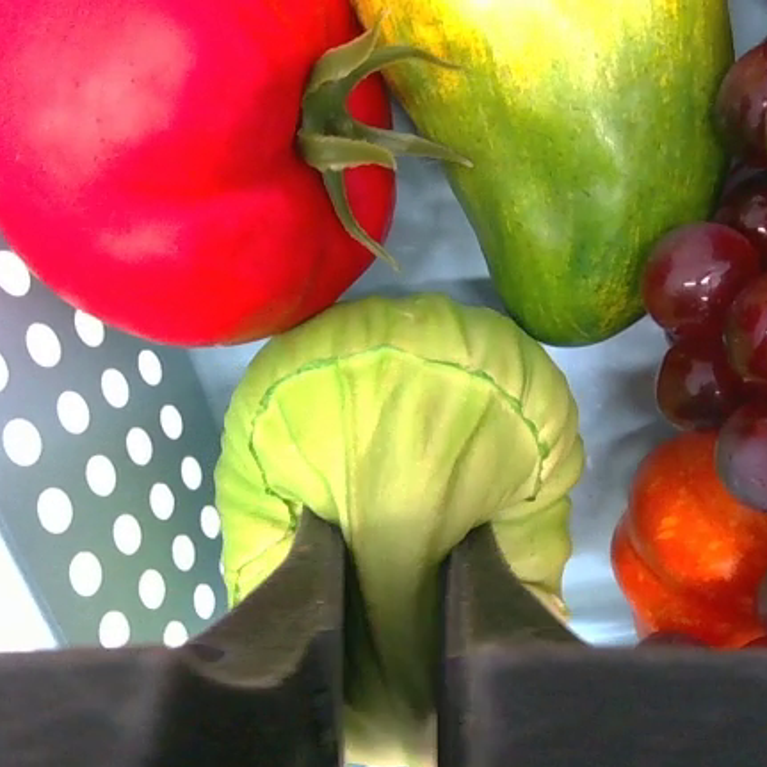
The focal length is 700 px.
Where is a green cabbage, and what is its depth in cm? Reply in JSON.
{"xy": [411, 419], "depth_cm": 11.6}
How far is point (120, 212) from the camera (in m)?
0.10
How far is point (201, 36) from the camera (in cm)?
9.6
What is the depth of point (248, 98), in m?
0.10
